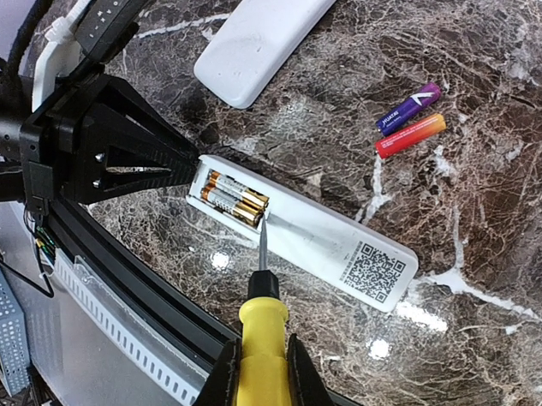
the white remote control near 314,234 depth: 15.9 cm
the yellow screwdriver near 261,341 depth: 8.9 cm
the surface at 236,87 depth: 17.5 cm
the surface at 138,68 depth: 23.5 cm
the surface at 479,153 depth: 13.7 cm
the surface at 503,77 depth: 12.5 cm
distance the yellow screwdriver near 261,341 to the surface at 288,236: 8.1 cm
